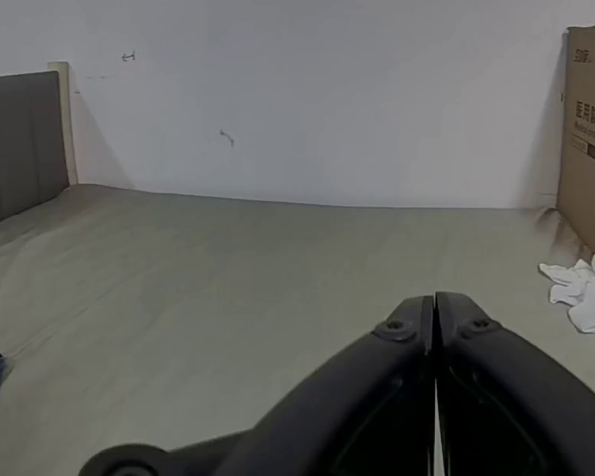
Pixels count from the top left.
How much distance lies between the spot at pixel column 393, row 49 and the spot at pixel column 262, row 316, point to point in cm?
72.7 cm.
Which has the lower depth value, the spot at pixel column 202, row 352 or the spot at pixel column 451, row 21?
The spot at pixel column 202, row 352.
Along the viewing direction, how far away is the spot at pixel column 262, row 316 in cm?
71.5 cm.
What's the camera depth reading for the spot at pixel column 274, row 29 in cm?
107.3 cm.
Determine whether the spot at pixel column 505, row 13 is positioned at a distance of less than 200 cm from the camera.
Yes.
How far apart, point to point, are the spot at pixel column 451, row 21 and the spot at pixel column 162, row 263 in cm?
87.9 cm.
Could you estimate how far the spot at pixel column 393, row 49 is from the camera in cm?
101.1 cm.
